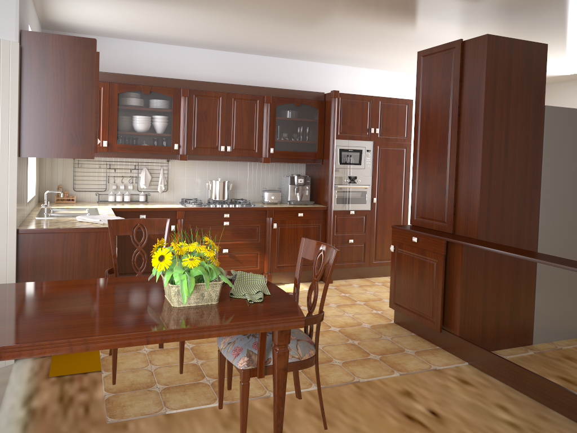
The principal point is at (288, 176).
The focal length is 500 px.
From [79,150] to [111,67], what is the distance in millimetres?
2020

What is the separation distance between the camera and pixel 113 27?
4.53m

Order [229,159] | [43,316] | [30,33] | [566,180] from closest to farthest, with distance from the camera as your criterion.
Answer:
[43,316], [30,33], [566,180], [229,159]

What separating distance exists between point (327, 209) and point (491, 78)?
2345 mm

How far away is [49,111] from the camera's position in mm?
3135

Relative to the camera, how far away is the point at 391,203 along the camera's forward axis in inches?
222

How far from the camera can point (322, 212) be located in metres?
5.29

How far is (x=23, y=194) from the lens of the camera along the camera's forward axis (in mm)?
3388

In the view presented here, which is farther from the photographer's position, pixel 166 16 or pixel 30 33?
pixel 166 16

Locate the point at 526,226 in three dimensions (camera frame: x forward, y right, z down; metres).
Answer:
(3.57, 1.70, 0.36)

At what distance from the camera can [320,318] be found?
198 centimetres

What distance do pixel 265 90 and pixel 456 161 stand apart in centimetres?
225

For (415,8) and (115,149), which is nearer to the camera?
(415,8)

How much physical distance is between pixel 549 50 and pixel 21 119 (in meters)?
4.63

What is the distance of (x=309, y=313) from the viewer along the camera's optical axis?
2148 mm

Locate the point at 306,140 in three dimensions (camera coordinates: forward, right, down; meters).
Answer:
(5.32, 0.20, -0.38)

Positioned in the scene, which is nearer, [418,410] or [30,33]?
[418,410]

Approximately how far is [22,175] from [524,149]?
3448 mm

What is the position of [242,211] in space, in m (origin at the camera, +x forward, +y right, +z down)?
(4.95, -0.46, 0.34)

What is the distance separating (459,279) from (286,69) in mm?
3223

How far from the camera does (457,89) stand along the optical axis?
3.58m

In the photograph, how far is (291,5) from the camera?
3.72m

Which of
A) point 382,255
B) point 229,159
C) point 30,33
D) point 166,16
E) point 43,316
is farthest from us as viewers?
point 382,255
